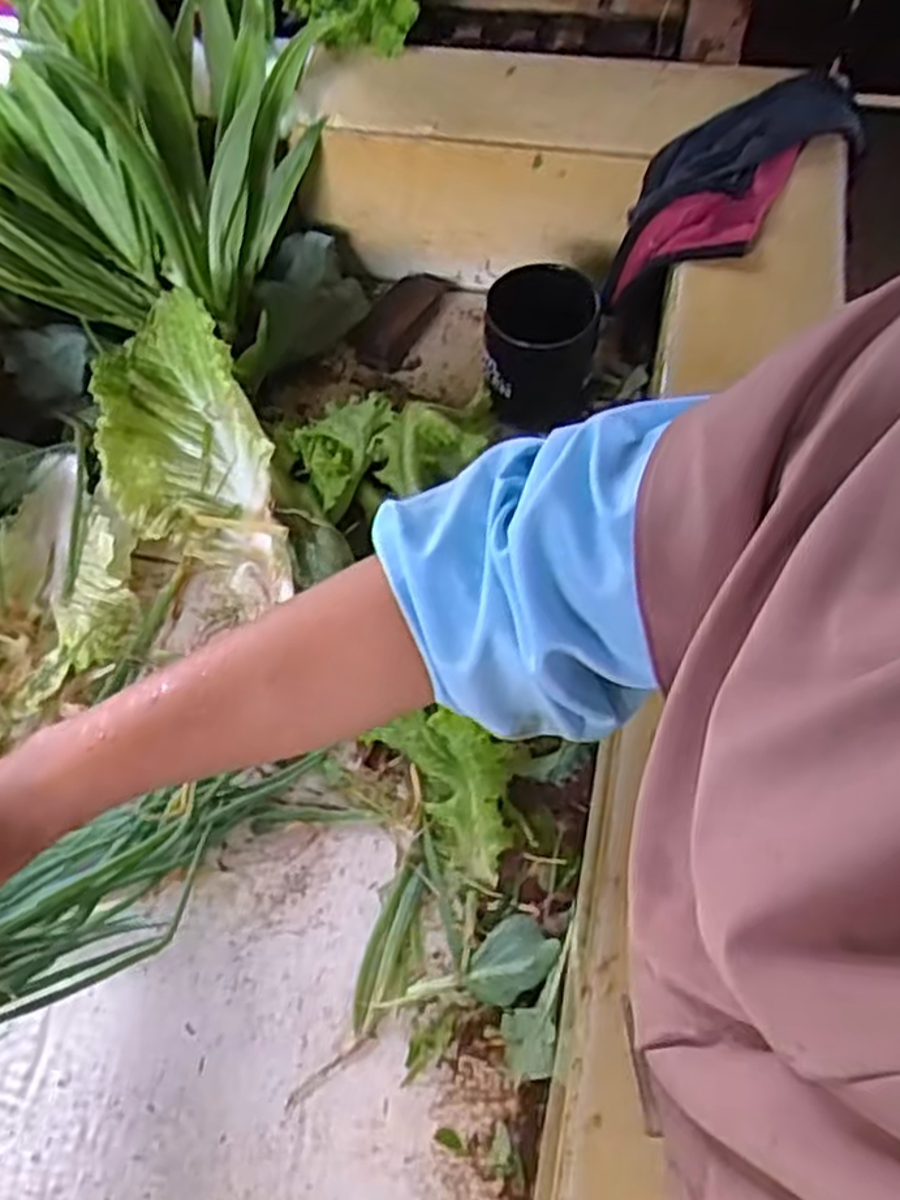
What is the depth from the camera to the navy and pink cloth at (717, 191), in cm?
66.4
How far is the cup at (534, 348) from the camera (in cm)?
71.3
